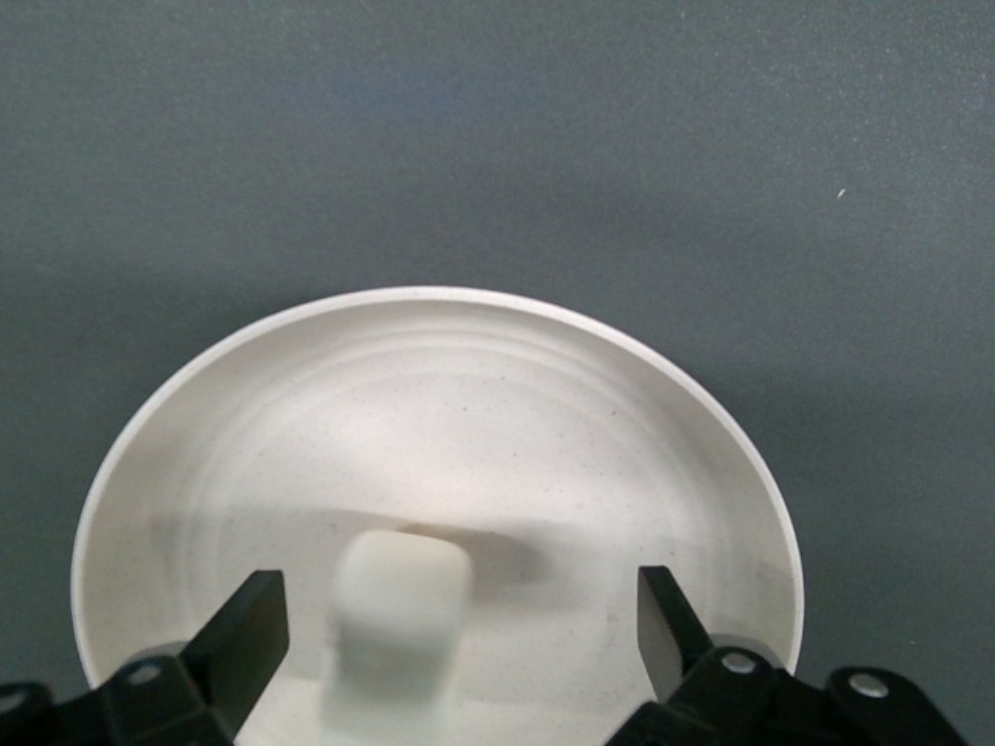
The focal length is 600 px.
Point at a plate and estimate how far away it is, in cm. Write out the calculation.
Location: (495, 423)
Opposite edges: (83, 516), (787, 516)
Apparent size = 787 - 83 = 704 px
True size ≈ 18.3 cm
Depth = focal length * true size / apparent size = 600 * 18.3 / 704 = 15.6 cm
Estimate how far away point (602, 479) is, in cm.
17.7
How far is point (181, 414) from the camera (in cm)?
15.7
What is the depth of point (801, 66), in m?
0.151
